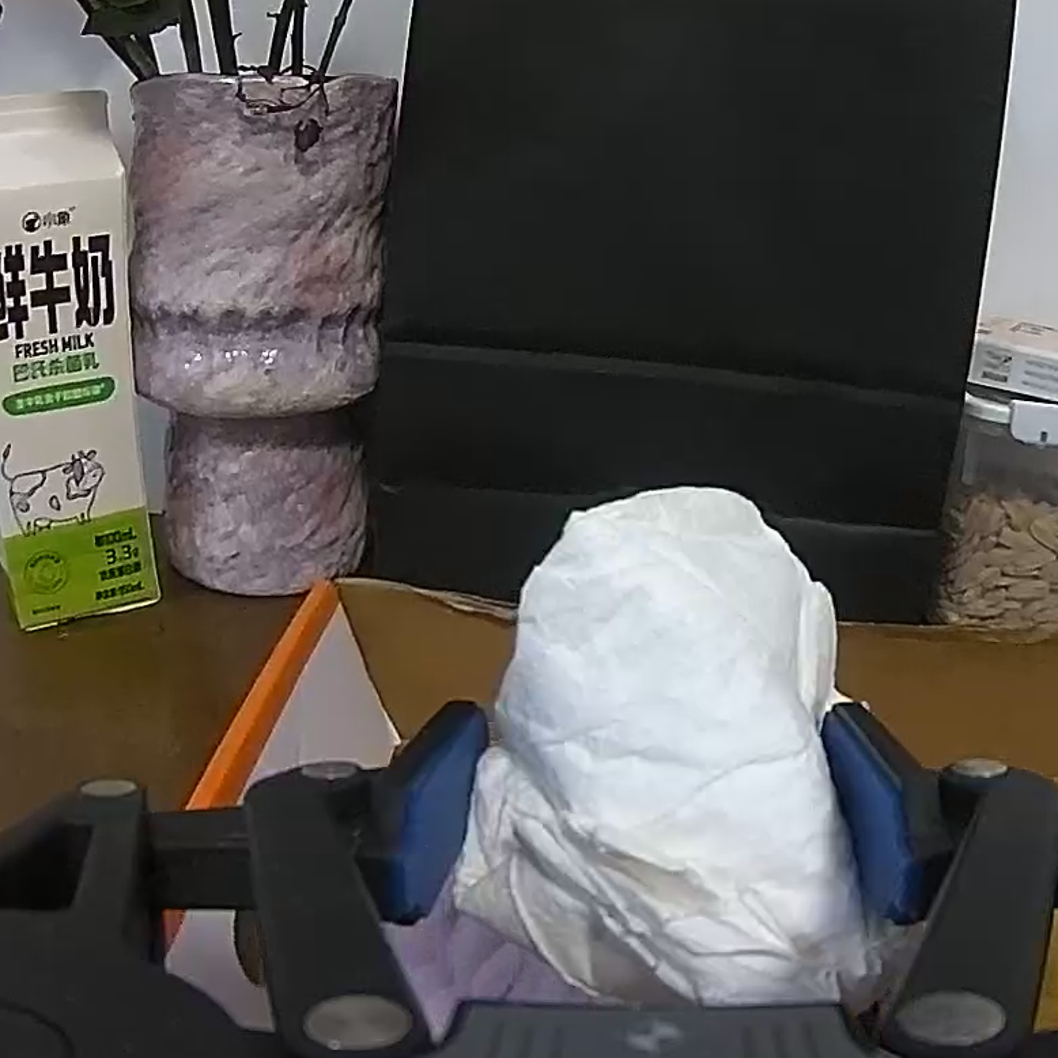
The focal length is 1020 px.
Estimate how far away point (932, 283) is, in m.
0.410
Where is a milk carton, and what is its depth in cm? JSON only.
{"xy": [46, 181], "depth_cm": 34.6}
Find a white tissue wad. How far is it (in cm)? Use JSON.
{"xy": [658, 838], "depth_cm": 11.8}
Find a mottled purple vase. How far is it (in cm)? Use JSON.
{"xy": [257, 181], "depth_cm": 37.6}
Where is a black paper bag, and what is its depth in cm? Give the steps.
Pixel: (696, 169)
Edges: (387, 226), (978, 293)
Size in the image = √((978 − 387)² + (293 − 226)²) = 595 px
True size ≈ 24.9 cm
Depth = focal length × true size / size in the image = 1020 × 24.9 / 595 = 42.7 cm
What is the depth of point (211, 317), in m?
0.390
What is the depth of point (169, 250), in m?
0.385
